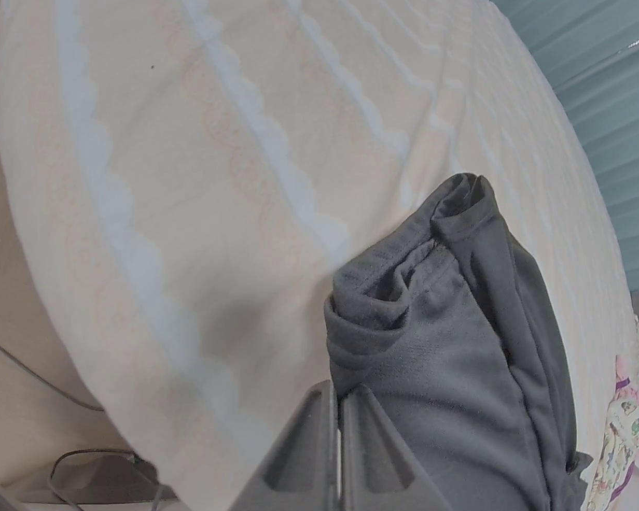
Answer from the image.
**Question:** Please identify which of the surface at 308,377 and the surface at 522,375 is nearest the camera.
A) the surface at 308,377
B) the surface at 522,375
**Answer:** A)

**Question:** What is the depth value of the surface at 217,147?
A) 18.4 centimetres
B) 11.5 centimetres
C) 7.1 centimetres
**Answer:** B)

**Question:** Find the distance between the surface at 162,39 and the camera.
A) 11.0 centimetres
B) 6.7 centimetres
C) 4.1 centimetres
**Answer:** A)

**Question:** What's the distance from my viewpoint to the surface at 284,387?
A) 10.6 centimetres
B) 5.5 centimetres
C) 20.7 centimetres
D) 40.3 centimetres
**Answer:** A)

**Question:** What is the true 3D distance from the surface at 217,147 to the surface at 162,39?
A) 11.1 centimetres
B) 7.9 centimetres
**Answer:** B)

